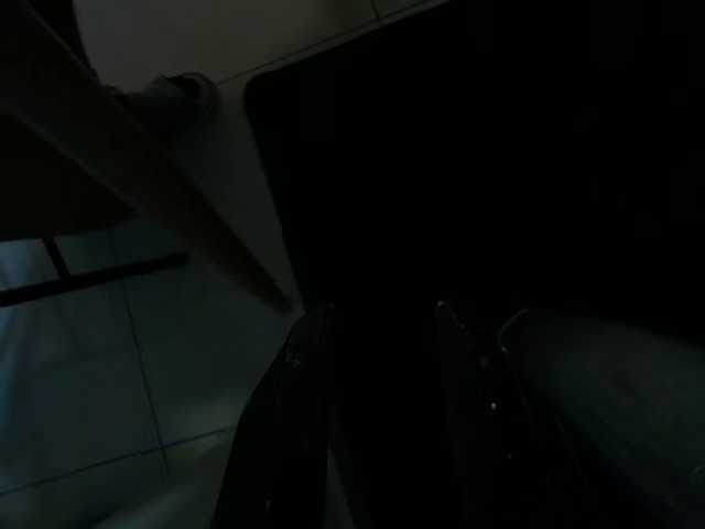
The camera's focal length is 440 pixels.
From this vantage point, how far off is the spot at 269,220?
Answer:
Looks like 78.3 cm.
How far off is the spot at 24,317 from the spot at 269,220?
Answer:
About 52.4 cm, straight-line.
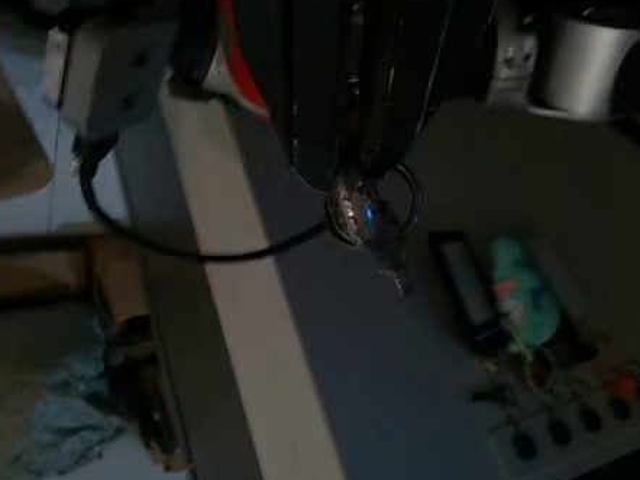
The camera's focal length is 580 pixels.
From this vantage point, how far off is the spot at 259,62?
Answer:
Looks like 7.7 cm.
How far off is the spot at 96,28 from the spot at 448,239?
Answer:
About 39.8 cm, straight-line.
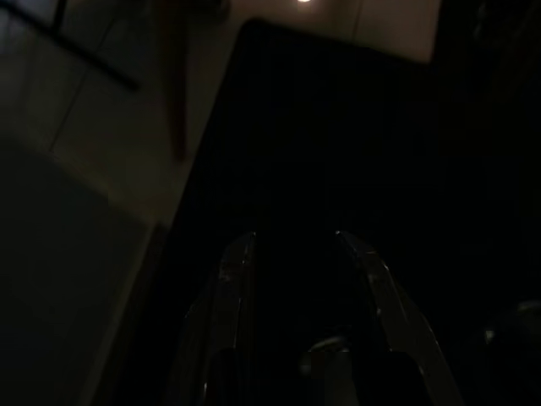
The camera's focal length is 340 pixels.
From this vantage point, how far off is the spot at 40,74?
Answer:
Looks like 83.2 cm.
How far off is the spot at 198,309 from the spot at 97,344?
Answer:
About 66.5 cm, straight-line.
